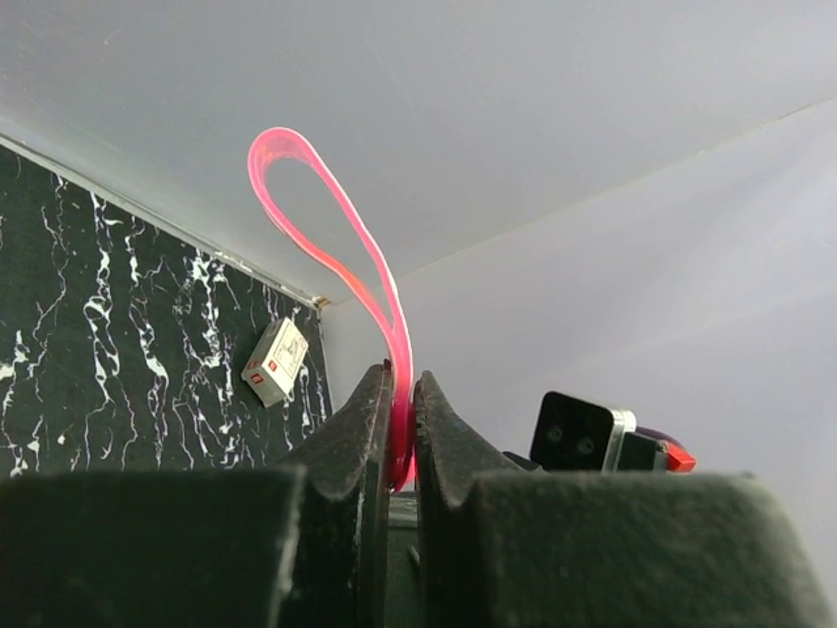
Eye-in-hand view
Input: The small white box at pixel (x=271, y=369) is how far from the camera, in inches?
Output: ~24.3 in
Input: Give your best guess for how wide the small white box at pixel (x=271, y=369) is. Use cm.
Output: ~6.2 cm
